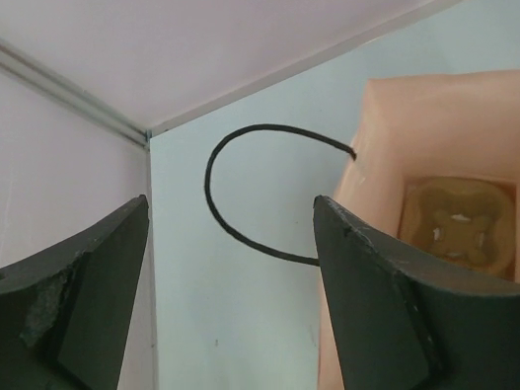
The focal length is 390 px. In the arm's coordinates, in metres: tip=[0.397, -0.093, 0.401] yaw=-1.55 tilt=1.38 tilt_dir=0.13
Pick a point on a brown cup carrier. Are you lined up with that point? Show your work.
Brown cup carrier: at (460, 219)
Where the gripper would land if it went straight down: (389, 299)
Error right in the picture ≈ 0.093 m
Error up in the picture ≈ 0.081 m
Picture right, in the arm's axes = (cos(yaw), sin(yaw)) = (cos(-1.55), sin(-1.55)) = (0.021, -1.000)
Picture up, in the arm's axes = (-sin(yaw), cos(yaw)) = (1.000, 0.021)
Move = error right × picture right + error up × picture up = 0.093 × (0.021, -1.000) + 0.081 × (1.000, 0.021) = (0.083, -0.091) m
New position = tip + move = (0.397, -0.093) + (0.083, -0.091) = (0.480, -0.184) m
Distance to move = √(0.083² + (-0.091)²) = 0.123 m
Lined up (within 0.02 m)? 0.123 ≥ 0.02, so no
